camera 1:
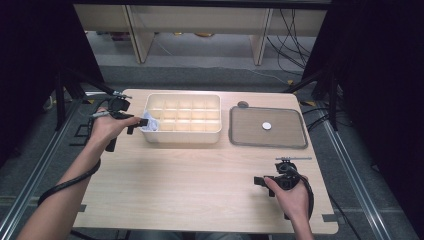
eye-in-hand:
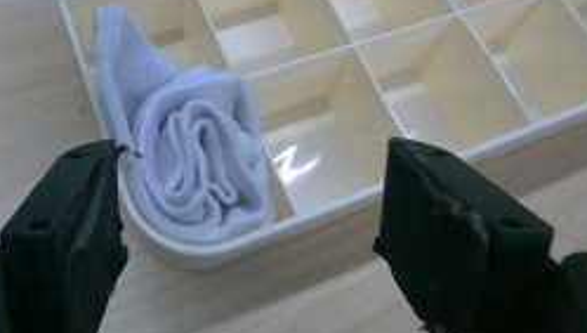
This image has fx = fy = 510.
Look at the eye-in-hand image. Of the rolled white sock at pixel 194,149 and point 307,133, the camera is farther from point 307,133.
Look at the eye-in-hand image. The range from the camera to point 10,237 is 0.064 metres.
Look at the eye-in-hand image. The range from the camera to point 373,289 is 0.249 metres.
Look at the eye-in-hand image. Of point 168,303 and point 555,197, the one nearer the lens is point 168,303.
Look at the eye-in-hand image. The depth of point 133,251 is 0.227 metres.
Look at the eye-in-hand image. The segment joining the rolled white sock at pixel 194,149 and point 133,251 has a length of 0.075 metres.
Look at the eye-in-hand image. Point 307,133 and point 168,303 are 0.109 metres apart.
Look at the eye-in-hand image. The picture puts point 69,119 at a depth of 0.240 metres.
